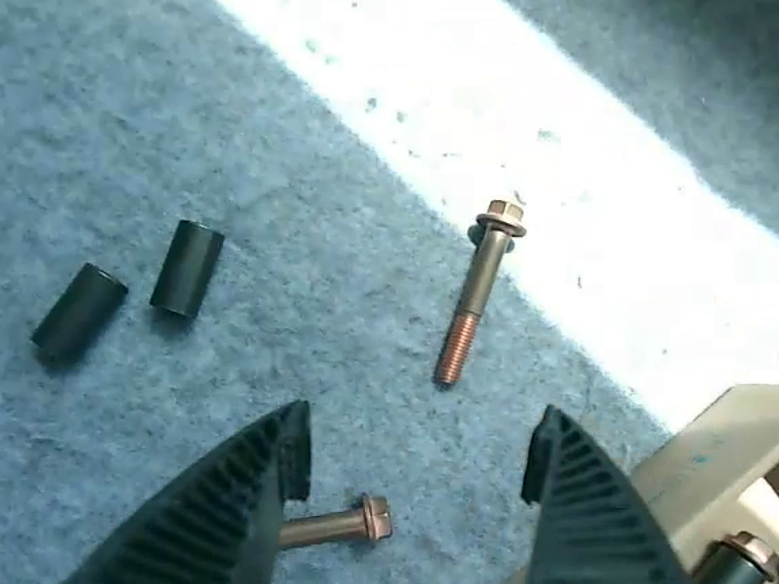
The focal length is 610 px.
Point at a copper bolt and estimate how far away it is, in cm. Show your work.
Position in the image: (499, 223)
Edges: (461, 374), (507, 201)
Size in the image = √((507 − 461)² + (374 − 201)²) = 179 px
Real size ≈ 7.0 cm
Depth = focal length × real size / size in the image = 610 × 7.0 / 179 = 23.9 cm
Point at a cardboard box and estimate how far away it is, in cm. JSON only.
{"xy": [707, 488], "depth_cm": 20.6}
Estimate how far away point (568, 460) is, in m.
0.108
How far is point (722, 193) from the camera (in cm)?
26.7
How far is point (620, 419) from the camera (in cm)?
25.1
